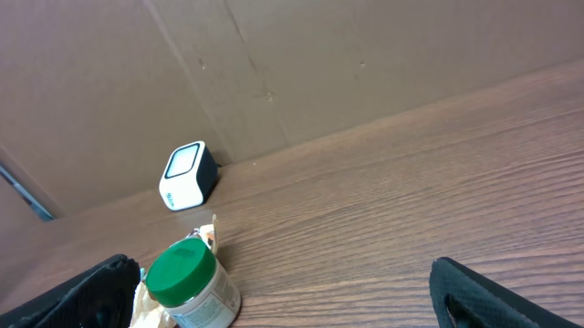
The estimated depth of the point at [400, 188] from the camera is 39 cm.
Going straight from the point at [337, 30] to the point at [48, 116] covers 71 cm.
The z-distance from the camera to the point at [48, 116] is 71 cm.
In camera coordinates, the point at [306, 62] has a depth of 57 cm.
When the point at [245, 39] and the point at [559, 100] are compared by camera distance, the farther is the point at [245, 39].
Seen from the camera, the point at [337, 30] lies at a depth of 53 cm.
